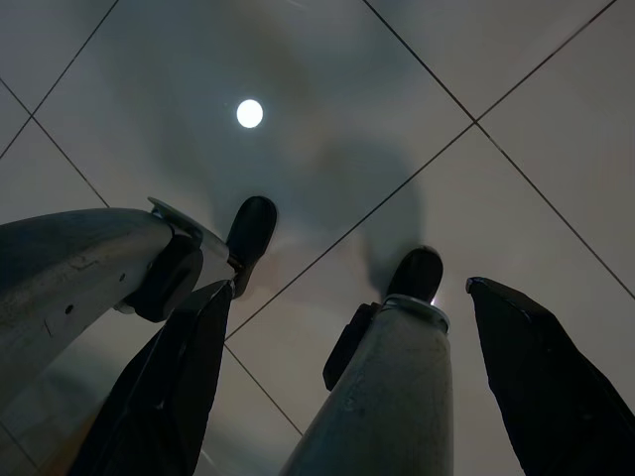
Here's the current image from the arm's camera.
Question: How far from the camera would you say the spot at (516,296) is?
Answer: It's 9.7 cm away.

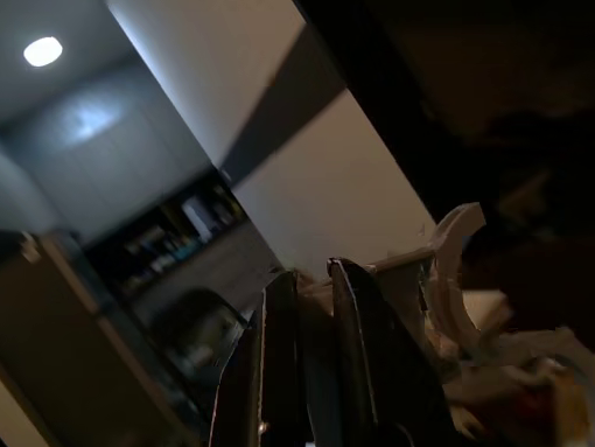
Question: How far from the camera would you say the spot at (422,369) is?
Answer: It's 7.4 cm away.

